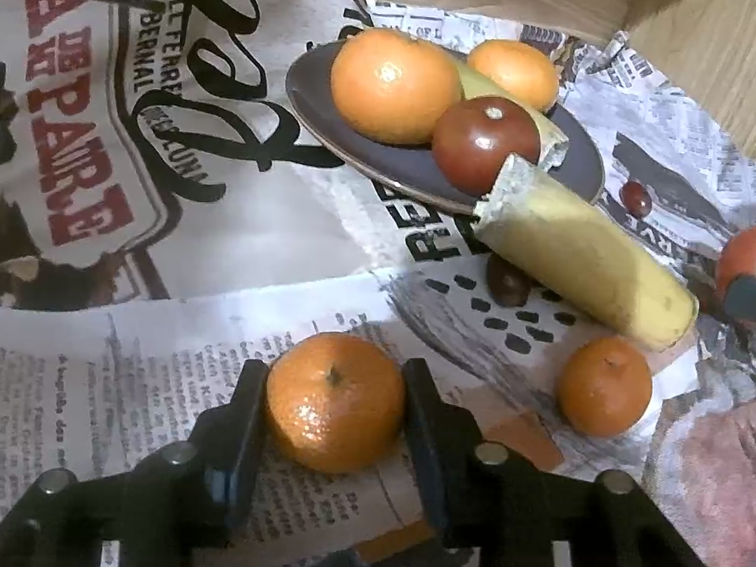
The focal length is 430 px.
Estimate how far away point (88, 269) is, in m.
0.147
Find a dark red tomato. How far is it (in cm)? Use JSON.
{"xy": [478, 133], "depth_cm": 16.9}
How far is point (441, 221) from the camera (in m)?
0.192
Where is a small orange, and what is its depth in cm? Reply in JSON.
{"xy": [334, 390], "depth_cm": 9.6}
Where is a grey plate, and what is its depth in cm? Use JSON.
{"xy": [412, 181], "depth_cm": 18.6}
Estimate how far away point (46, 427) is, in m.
0.100
